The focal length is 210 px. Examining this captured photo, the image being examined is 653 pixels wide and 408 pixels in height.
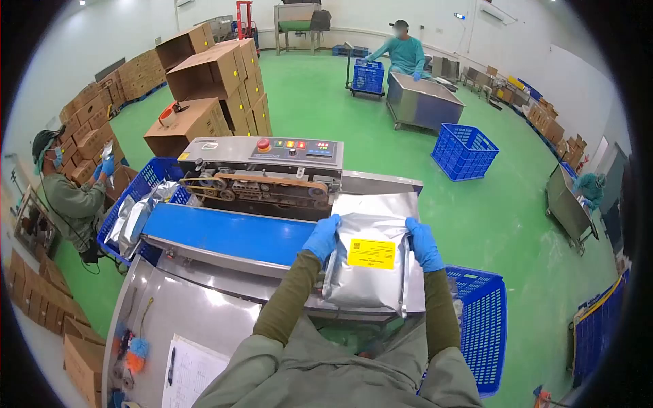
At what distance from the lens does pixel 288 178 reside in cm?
55.9

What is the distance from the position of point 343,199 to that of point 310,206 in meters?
0.110

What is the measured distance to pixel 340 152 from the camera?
596mm

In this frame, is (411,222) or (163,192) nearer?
(411,222)

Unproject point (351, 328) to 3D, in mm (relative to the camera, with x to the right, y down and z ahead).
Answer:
(167, 597, 913)

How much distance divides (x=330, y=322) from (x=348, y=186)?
65.2cm

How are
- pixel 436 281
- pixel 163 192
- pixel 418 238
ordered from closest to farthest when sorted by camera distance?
1. pixel 436 281
2. pixel 418 238
3. pixel 163 192

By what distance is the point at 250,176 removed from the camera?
56.3 cm

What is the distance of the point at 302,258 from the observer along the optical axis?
42.8 centimetres

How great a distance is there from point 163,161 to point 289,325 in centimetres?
119.2

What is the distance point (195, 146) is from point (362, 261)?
26.08 inches

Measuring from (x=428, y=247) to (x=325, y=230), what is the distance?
0.237 m

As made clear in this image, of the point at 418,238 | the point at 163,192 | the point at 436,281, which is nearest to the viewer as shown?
the point at 436,281

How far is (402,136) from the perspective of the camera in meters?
2.185

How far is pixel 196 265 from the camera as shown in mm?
650

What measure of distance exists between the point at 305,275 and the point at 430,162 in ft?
6.588

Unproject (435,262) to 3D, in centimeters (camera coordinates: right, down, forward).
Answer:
(26.0, 12.0, 40.0)

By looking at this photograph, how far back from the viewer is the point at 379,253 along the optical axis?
42.1 centimetres

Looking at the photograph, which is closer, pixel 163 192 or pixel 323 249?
pixel 323 249

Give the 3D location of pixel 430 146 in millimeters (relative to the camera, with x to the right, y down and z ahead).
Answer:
(1255, -695, 2019)

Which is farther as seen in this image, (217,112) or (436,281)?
(217,112)

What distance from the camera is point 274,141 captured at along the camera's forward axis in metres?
0.613

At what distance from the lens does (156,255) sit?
2.082 ft
